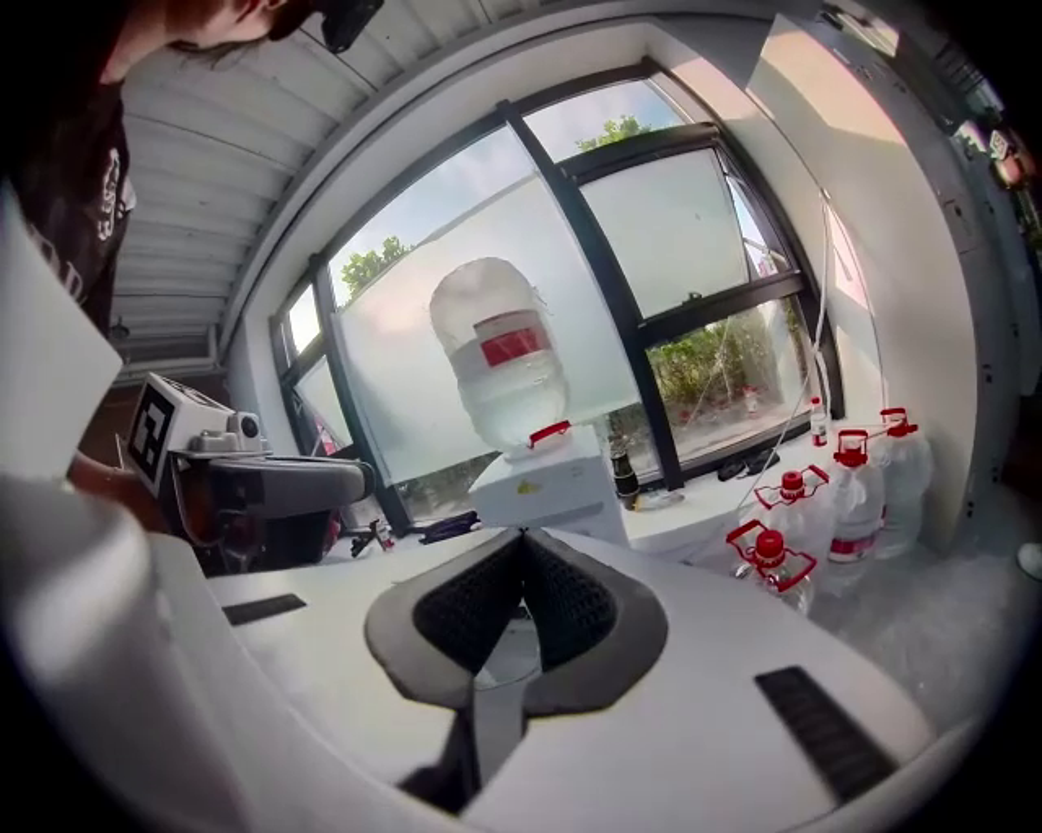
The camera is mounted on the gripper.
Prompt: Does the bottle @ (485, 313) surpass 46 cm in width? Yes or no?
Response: no

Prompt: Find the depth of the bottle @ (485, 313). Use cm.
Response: 50.3 cm.

